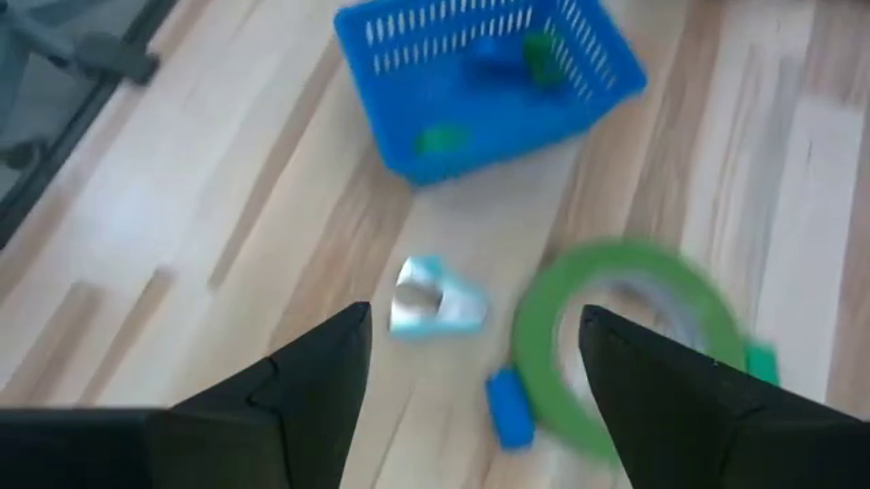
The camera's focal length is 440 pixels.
<question>If a grasp were aimed at the exact centre of this view, on which side of the green tape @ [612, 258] would the gripper close, right or left?</question>
<answer>left</answer>
<question>Which way should the gripper drift, left or right, to bump into the green tape?</question>
<answer>right</answer>
